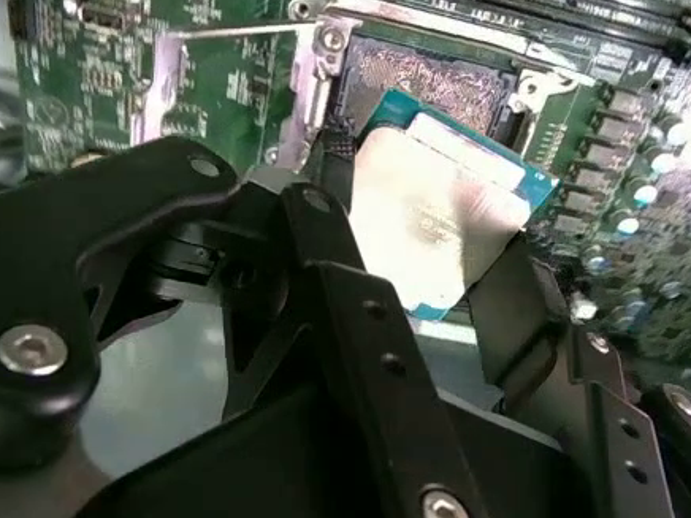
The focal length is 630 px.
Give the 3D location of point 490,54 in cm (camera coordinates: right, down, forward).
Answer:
(5.0, -7.0, 21.2)

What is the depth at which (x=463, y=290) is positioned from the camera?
160 mm

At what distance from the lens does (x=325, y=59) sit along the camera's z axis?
0.214 meters

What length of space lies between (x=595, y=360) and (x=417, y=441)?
0.186 feet

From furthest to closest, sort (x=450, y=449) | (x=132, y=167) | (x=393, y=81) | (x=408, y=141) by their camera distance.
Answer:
(x=393, y=81)
(x=408, y=141)
(x=132, y=167)
(x=450, y=449)

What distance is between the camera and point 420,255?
154mm

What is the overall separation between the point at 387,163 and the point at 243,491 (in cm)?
9.0

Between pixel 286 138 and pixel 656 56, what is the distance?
13.2 cm

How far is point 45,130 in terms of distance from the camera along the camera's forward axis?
24.3 cm

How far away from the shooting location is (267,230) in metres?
0.107

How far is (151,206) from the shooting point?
90mm

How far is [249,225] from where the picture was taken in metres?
0.106

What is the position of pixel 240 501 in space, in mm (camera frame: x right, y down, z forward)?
(-10, 24, 62)

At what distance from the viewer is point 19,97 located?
23.5cm

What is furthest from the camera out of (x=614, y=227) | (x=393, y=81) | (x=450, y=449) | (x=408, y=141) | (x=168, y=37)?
(x=614, y=227)

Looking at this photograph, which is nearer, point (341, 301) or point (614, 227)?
point (341, 301)

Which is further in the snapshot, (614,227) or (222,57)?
(614,227)

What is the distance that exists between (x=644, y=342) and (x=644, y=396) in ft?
0.634

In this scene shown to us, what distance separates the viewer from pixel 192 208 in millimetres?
97

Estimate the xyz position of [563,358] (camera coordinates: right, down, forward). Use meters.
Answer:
(0.040, 0.018, 0.113)

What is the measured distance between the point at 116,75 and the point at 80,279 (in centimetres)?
17.6

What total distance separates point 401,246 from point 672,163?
0.436 ft

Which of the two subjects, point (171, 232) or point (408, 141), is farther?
point (408, 141)
